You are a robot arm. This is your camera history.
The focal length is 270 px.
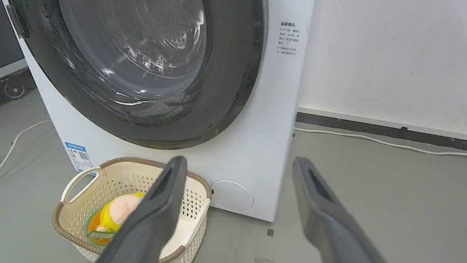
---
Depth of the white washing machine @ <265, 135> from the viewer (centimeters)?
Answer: Depth: 51.2 cm.
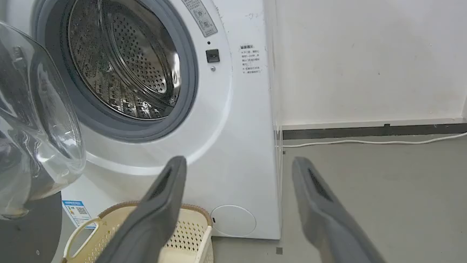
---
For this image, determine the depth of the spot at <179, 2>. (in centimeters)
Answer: Maybe 44.0 cm.
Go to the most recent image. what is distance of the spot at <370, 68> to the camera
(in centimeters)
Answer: About 93.0 cm.
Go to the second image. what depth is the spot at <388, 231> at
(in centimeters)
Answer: The spot at <388, 231> sits about 65.6 cm away.
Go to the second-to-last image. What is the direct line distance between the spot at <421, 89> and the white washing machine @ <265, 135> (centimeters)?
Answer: About 69.7 cm apart.
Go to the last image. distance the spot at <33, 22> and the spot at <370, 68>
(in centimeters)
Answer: Estimated: 95.8 cm.
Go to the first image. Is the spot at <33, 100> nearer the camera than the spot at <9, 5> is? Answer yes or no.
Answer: no
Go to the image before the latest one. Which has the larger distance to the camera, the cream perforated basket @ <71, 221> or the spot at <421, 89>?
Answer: The spot at <421, 89> is farther.
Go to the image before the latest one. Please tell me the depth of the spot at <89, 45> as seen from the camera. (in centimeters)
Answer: It's 55.0 cm away.
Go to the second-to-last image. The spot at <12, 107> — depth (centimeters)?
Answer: About 118.8 cm.
